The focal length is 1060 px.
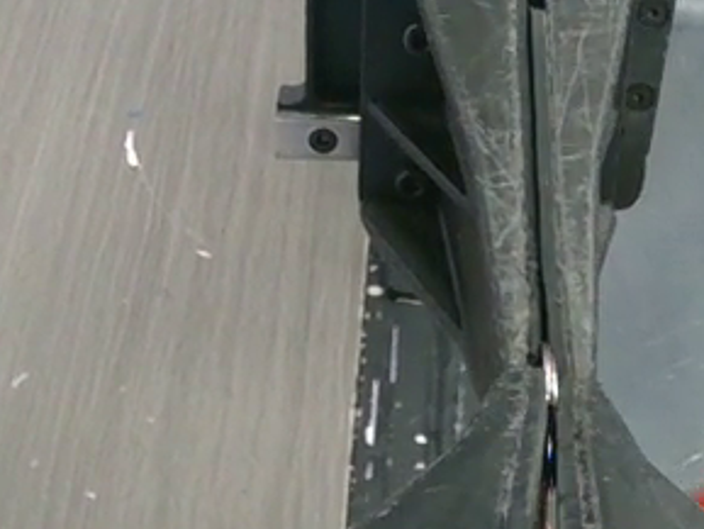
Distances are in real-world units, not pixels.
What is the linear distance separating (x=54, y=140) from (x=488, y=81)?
0.566 metres

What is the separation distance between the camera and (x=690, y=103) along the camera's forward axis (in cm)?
79.4

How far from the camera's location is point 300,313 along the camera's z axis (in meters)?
0.642

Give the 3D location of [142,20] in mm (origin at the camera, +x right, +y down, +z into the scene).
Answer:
(-138, -167, 760)

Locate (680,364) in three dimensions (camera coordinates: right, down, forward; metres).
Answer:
(0.211, 0.064, 0.652)

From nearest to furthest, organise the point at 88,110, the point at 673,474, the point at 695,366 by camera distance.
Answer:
1. the point at 673,474
2. the point at 695,366
3. the point at 88,110

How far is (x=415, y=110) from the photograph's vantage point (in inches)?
7.91

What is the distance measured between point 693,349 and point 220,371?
29.5 cm

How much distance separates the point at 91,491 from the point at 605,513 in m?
0.511

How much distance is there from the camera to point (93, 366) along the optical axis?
23.89 inches

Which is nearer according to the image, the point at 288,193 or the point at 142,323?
the point at 142,323

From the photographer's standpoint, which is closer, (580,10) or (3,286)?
(580,10)

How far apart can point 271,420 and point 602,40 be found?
18.08 inches

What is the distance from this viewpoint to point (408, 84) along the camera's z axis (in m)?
0.201

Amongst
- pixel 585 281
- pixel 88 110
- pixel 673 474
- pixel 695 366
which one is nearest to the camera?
pixel 585 281

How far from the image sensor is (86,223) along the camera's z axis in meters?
0.659

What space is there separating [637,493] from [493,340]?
0.067 metres

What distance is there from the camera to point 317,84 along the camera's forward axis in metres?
0.222

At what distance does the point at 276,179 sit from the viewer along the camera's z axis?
697 millimetres

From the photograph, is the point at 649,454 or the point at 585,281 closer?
the point at 585,281

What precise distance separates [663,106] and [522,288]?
0.681m

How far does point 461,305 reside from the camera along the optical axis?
179 millimetres

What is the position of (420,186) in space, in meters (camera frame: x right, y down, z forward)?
(0.014, -0.015, 0.209)
